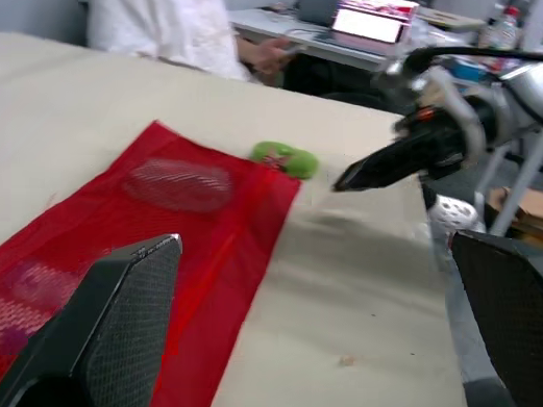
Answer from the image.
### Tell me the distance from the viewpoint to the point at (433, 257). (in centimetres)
36.0 cm

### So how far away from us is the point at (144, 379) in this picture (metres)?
0.077 m

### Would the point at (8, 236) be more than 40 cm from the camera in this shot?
no

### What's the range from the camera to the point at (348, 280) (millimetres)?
317 mm

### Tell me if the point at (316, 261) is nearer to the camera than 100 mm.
no

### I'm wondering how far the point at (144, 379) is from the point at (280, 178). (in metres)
0.347 m

